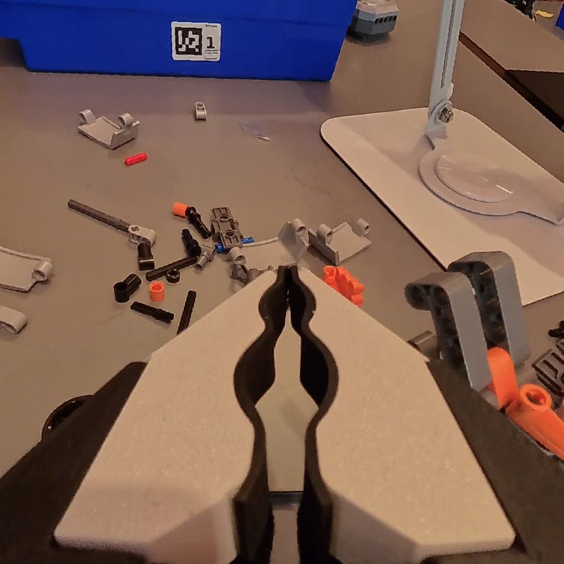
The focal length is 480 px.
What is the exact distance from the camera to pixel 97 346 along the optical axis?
0.763ft

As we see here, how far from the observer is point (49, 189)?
31.0 cm

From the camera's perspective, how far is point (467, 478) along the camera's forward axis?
7.0 cm

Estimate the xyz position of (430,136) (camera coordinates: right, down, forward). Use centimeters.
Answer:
(12.6, -12.0, 41.7)

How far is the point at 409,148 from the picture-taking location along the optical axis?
0.41 meters

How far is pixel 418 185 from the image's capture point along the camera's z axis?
370 millimetres

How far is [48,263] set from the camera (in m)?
0.25

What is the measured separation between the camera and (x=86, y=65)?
415 mm

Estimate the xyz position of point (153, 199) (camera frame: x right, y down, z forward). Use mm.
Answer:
(-83, -52, 318)

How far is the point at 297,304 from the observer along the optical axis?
125 mm

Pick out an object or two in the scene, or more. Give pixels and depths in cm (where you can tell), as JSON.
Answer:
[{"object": "grey table", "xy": [259, 172], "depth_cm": 35.7}, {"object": "white book stand", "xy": [491, 190], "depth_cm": 36.6}, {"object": "orange gear", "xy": [344, 281]}]
